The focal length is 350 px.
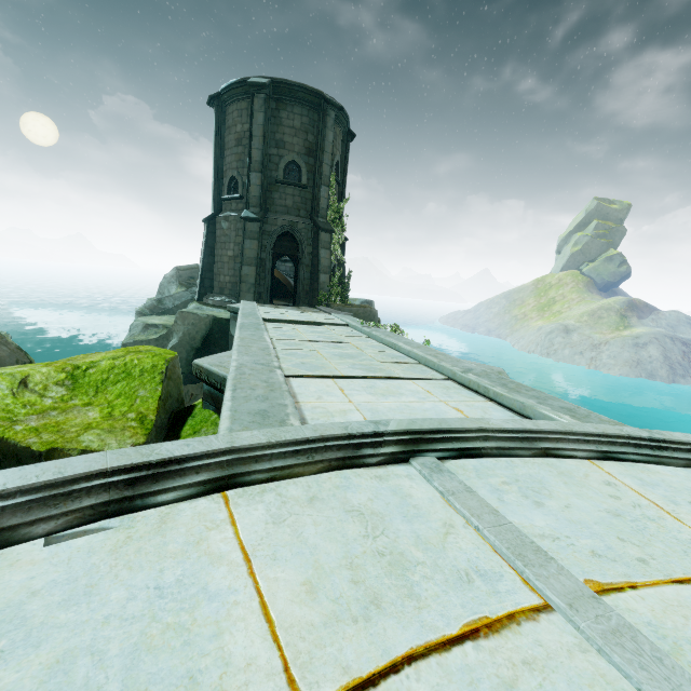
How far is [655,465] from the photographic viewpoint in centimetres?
312

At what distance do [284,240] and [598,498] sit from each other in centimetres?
1625

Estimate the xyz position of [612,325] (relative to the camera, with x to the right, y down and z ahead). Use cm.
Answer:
(3190, -238, 4125)

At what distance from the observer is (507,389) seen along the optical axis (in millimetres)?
4719

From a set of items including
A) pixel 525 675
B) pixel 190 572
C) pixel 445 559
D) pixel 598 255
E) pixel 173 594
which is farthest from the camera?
pixel 598 255

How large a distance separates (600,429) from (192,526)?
366cm

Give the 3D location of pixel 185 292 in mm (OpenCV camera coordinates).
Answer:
(-9187, -3062, 19797)

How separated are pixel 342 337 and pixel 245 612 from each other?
26.0 ft

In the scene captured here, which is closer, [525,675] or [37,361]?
[525,675]

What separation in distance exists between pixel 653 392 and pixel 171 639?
4327 centimetres

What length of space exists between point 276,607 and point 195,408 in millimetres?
4008

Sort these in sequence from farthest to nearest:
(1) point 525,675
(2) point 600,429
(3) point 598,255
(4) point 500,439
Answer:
1. (3) point 598,255
2. (2) point 600,429
3. (4) point 500,439
4. (1) point 525,675

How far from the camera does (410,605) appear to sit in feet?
4.94

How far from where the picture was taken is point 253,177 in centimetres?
1572

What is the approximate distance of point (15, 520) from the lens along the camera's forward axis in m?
1.67

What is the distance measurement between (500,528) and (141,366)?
16.1 ft

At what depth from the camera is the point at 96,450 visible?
352 centimetres

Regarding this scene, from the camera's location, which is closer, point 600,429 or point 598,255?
point 600,429

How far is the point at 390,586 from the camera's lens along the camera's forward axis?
5.21ft

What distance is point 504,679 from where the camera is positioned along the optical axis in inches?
49.1

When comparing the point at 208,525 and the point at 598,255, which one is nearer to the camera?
the point at 208,525

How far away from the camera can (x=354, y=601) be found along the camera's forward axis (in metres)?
1.49

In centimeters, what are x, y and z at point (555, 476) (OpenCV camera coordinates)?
(167, 104, 275)
